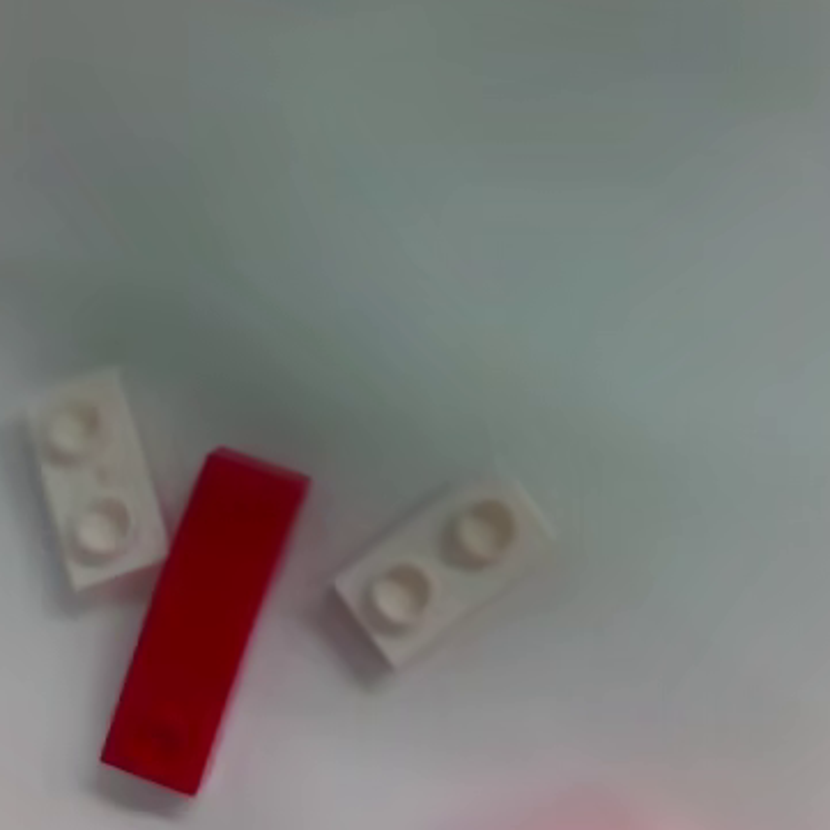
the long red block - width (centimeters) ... 1.6
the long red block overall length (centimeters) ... 4.9
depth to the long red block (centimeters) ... 20.2
